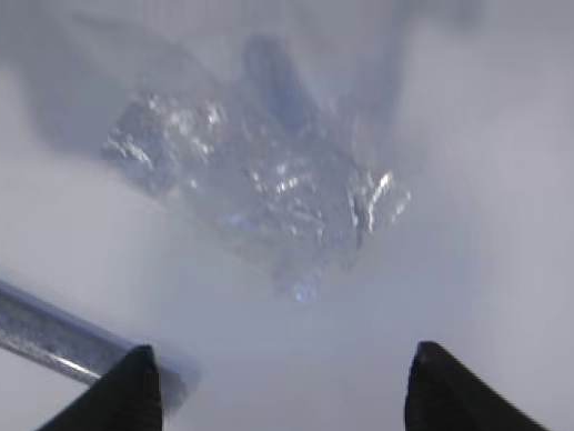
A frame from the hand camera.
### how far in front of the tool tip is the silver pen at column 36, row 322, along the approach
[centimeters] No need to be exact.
6 cm

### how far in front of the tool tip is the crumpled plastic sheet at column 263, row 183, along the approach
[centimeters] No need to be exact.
7 cm

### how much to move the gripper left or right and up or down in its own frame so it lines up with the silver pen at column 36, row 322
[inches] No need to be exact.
3 in left, 1 in down

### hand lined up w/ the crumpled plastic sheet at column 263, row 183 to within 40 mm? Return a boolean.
True

